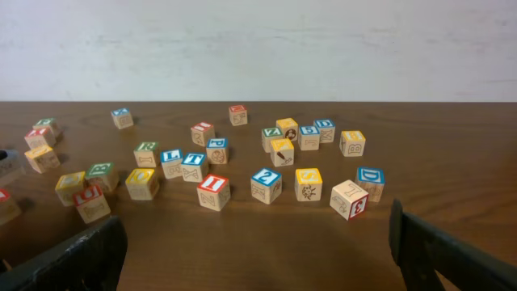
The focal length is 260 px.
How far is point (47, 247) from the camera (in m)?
0.289
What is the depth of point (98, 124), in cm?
54.3
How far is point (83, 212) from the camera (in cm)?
30.6
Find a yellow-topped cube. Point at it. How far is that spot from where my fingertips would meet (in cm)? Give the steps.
Where the fingertips would meet: at (255, 240), depth: about 9.5 cm
Yellow-topped cube: at (70, 185), depth: about 32.9 cm
Forward = object depth - fingertip depth = 32.9 - 9.5 = 23.4 cm
Right of the fingertips: about -23.4 cm
Down from the fingertips: about 1.7 cm
Total distance = sqrt(forward^2 + right^2 + down^2) = sqrt(23.4^2 + (-23.4)^2 + 1.7^2) = 33.1 cm
